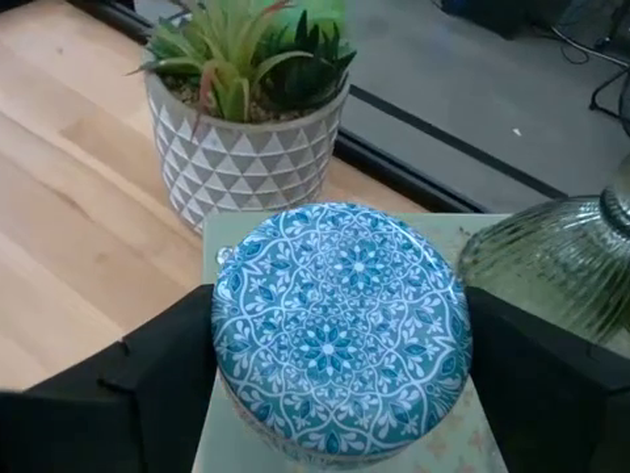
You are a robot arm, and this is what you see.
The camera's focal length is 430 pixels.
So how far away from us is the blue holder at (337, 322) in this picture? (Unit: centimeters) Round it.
9 centimeters

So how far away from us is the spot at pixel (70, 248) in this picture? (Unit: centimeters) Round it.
31 centimeters

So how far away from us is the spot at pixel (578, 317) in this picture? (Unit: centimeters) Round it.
16 centimeters

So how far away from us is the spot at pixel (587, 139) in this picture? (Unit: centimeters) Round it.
199 centimeters

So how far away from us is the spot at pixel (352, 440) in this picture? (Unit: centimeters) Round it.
8 centimeters

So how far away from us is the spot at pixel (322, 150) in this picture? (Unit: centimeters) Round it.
29 centimeters

